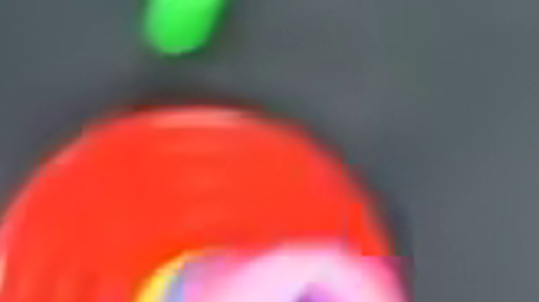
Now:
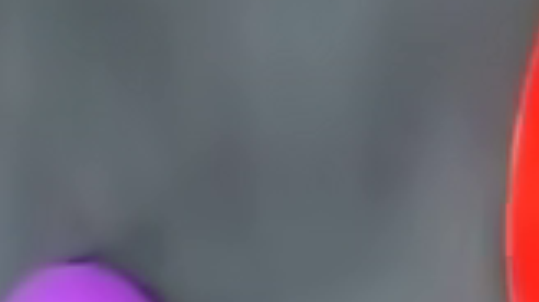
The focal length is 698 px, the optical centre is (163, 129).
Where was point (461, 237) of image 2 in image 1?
out of view
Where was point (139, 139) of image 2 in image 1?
out of view
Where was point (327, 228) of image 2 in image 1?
out of view
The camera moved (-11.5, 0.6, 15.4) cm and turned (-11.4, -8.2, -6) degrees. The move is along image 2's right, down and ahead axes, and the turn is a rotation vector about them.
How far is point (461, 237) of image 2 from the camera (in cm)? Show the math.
In image 1: out of view, so can't triangulate
Depth by eye ≈ 13.8 cm
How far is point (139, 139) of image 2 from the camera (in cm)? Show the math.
In image 1: out of view, so can't triangulate
Depth by eye ≈ 14.1 cm
